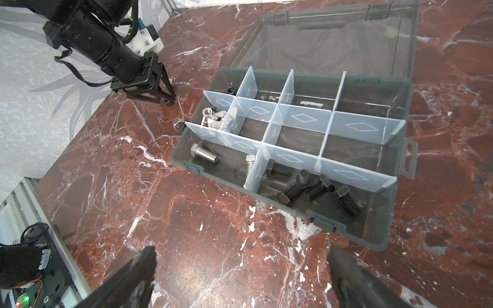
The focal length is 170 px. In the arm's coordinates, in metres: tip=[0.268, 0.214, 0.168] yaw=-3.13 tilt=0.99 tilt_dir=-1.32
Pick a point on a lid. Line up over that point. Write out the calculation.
Lid: pixel (360, 40)
Spot straight below the gripper: (279, 253)
Error right in the picture ≈ 0.184 m
Error up in the picture ≈ 0.321 m
Picture right, in the arm's axes = (cos(yaw), sin(yaw)) = (cos(-3.13), sin(-3.13)) = (-1.000, -0.012)
Picture up, in the arm's axes = (-sin(yaw), cos(yaw)) = (0.012, -1.000)
Move = error right * picture right + error up * picture up = 0.184 * (-1.000, -0.012) + 0.321 * (0.012, -1.000) = (-0.180, -0.323) m
New position = tip + move = (0.268, 0.214) + (-0.180, -0.323) = (0.088, -0.109) m
Length of the move = sqrt((-0.180)^2 + (-0.323)^2) = 0.370 m
Lined up to begin with (within 0.02 m)? 0.370 >= 0.02, so no
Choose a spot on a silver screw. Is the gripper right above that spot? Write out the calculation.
Silver screw: pixel (197, 151)
Spot straight below the gripper: (279, 253)
Error right in the picture ≈ -0.124 m
Error up in the picture ≈ 0.152 m
Picture right, in the arm's axes = (cos(yaw), sin(yaw)) = (cos(-3.13), sin(-3.13)) = (-1.000, -0.012)
Picture up, in the arm's axes = (-sin(yaw), cos(yaw)) = (0.012, -1.000)
Move = error right * picture right + error up * picture up = -0.124 * (-1.000, -0.012) + 0.152 * (0.012, -1.000) = (0.126, -0.151) m
New position = tip + move = (0.268, 0.214) + (0.126, -0.151) = (0.394, 0.063) m
Length of the move = sqrt(0.126^2 + (-0.151)^2) = 0.197 m
Lined up (within 0.02 m)? 0.197 >= 0.02, so no
